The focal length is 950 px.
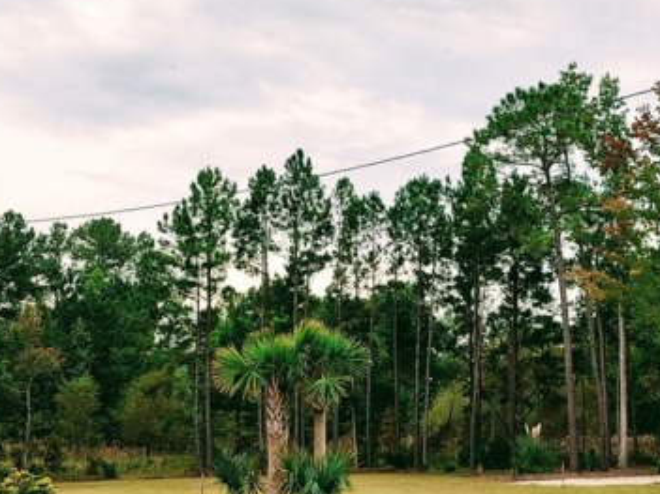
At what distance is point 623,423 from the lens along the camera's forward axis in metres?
44.9

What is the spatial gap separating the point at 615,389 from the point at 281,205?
2493 cm

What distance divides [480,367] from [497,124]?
1638cm

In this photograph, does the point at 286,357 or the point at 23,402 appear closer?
the point at 286,357

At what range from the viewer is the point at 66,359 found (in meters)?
65.3

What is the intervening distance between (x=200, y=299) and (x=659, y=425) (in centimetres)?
2943

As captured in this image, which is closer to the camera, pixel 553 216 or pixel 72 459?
pixel 553 216

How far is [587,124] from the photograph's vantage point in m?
44.5

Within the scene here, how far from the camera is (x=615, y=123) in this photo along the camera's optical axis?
44673 millimetres

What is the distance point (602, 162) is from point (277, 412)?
28125mm

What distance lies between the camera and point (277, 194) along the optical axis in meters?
55.7

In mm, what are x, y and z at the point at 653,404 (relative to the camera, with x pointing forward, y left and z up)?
(57864, -20328, -9936)

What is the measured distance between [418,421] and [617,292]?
18.0 metres

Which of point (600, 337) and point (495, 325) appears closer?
point (600, 337)

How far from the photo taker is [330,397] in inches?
736

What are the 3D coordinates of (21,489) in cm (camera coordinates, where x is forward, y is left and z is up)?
(2763, 856, -681)

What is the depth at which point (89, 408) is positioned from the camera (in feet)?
175

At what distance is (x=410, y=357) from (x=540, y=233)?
845 inches

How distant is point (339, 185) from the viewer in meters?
58.6

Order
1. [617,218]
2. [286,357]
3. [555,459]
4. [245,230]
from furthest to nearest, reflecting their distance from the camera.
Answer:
[245,230] → [555,459] → [617,218] → [286,357]

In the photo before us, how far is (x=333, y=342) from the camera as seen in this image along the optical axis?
18693 millimetres

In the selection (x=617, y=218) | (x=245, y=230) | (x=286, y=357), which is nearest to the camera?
(x=286, y=357)

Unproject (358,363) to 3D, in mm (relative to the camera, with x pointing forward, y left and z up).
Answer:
(19133, -591, -2347)
